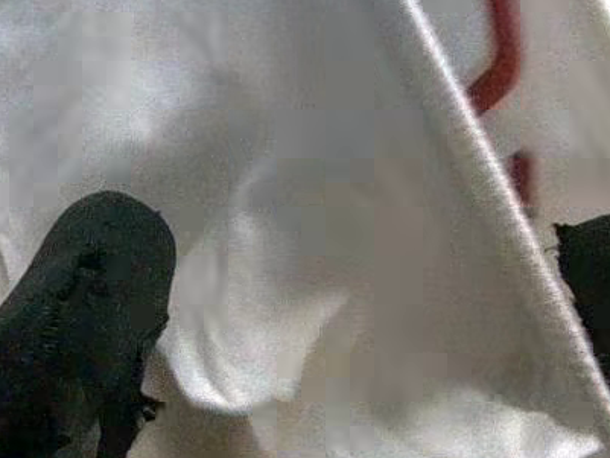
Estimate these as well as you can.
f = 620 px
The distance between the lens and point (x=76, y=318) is 72 mm.
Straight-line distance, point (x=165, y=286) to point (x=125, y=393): 26 mm.
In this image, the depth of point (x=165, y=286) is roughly 99 mm.
